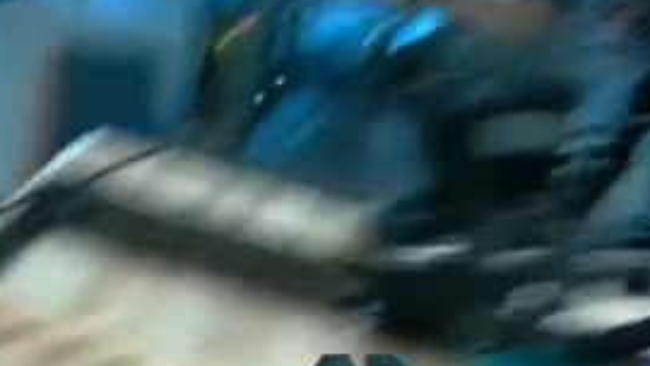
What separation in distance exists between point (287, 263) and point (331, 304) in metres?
0.073

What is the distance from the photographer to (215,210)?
0.841 m

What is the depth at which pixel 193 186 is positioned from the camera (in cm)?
87.8

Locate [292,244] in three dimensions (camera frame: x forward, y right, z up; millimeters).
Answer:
(823, -36, -66)

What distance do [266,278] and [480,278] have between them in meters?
0.296

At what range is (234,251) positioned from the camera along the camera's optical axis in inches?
30.86

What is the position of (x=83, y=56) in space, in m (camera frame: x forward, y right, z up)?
(3.007, -0.934, 0.481)

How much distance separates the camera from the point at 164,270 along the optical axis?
72.3cm

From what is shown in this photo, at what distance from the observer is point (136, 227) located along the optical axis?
0.769m

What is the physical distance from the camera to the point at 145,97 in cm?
284.6

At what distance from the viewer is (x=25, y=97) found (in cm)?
273.4

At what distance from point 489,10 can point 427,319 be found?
1655 millimetres

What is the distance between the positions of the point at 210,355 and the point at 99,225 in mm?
202

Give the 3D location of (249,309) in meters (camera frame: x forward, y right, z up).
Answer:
(0.704, -0.070, -0.116)

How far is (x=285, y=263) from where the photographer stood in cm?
79.1

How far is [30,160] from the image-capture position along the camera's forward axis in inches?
94.07
